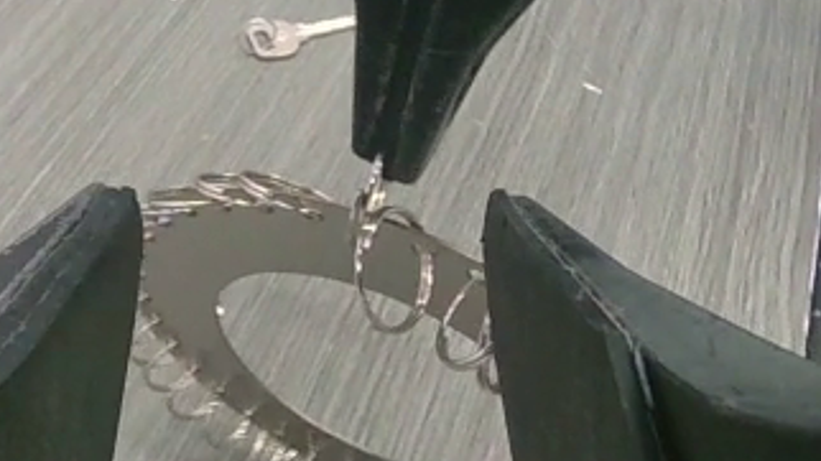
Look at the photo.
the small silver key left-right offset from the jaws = left: 2.2 centimeters
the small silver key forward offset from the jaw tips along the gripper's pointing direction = 22.2 centimeters
